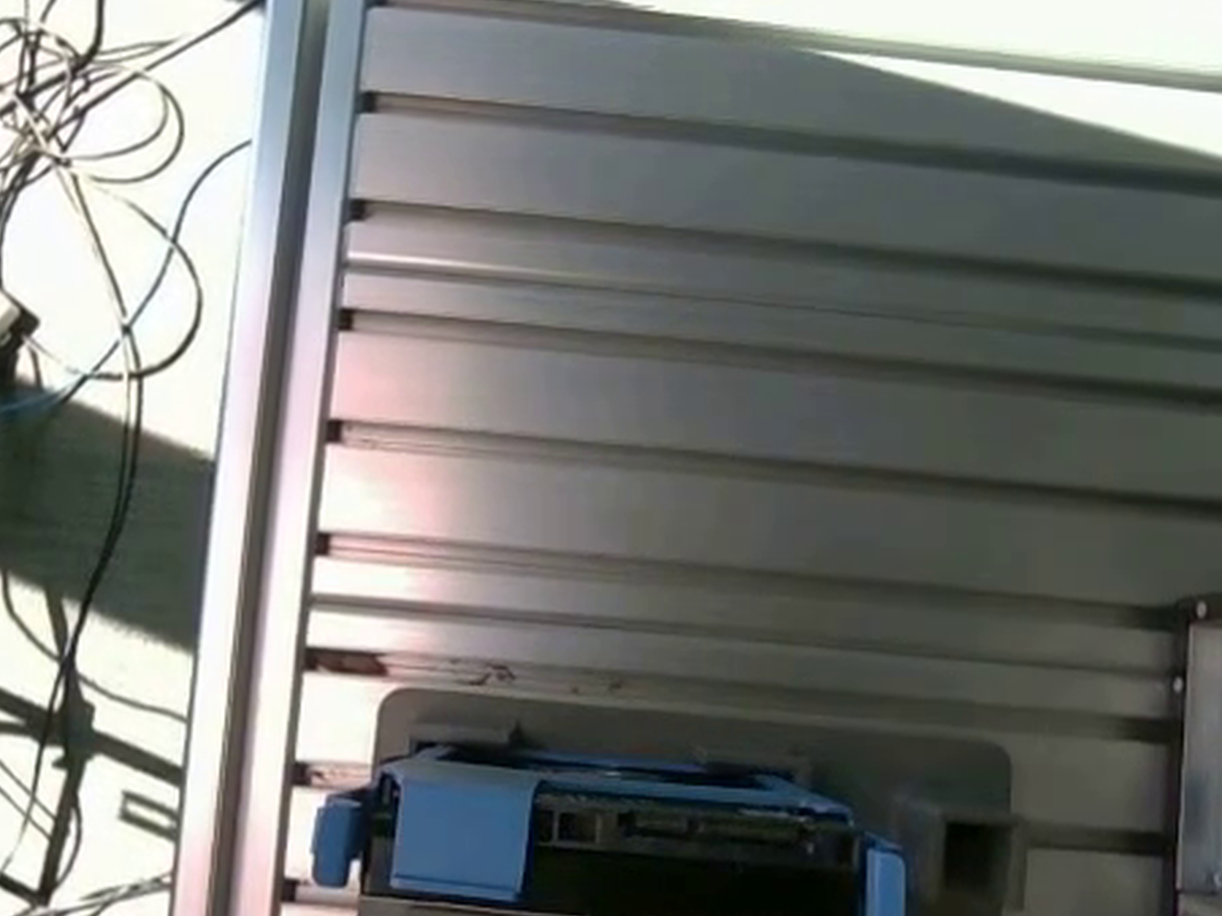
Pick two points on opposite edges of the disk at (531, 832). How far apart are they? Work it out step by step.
Real size ≈ 11.3 cm
Edges: (318, 811), (903, 871)
Size in pixels = √((903 − 318)² + (871 − 811)²) = 588 px
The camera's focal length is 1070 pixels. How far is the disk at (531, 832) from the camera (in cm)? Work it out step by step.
Distance = focal length × real size / size in pixels = 1070 × 11.3 / 588 = 20.6 cm
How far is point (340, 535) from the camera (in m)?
0.375
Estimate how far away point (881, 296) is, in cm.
38.3
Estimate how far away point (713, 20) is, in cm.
38.7
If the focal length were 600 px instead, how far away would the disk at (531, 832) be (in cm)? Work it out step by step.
Distance = focal length × real size / size in pixels = 600 × 11.3 / 588 = 11.5 cm
